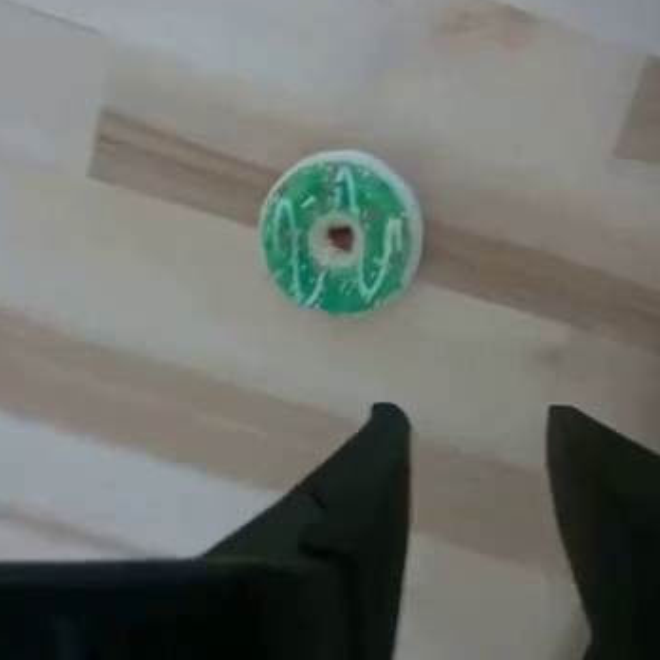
Give me the width of the small green donut, please. A rough figure will do. Answer in a sentence.
Answer:
I'd put it at 2 inches.
Tell me the distance from the viewpoint to the small green donut. A rough figure will do. Tell me briefly.
Answer:
Roughly 7 inches from the viewpoint.
